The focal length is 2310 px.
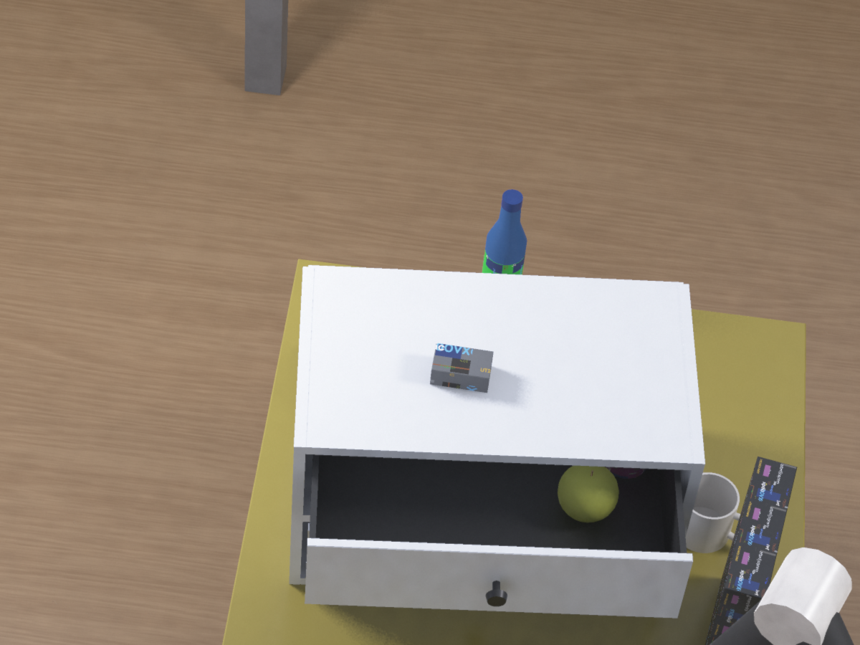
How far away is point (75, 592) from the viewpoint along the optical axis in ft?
12.68

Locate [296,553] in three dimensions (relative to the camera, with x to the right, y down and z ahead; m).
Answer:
(-0.180, 0.311, 3.103)

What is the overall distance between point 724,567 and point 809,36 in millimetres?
1963

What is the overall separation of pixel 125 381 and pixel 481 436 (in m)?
1.36

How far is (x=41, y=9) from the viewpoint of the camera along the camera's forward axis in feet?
15.61

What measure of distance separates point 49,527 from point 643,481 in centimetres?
126.7

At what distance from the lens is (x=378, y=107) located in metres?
4.64

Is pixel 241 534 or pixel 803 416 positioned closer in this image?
pixel 803 416

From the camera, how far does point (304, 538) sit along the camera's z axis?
125.65 inches

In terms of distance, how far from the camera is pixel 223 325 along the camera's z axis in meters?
4.25

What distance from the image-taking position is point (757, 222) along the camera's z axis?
14.792 feet

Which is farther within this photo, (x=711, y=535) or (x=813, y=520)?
(x=813, y=520)

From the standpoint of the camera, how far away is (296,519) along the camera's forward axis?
304.1 centimetres

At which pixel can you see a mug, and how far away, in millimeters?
[712, 514], 3277 millimeters

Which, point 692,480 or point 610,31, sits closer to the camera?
point 692,480

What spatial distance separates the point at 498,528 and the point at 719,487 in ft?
1.24

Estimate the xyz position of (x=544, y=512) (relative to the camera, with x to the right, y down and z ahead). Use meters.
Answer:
(0.152, 0.251, 3.059)

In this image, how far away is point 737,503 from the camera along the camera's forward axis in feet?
10.48
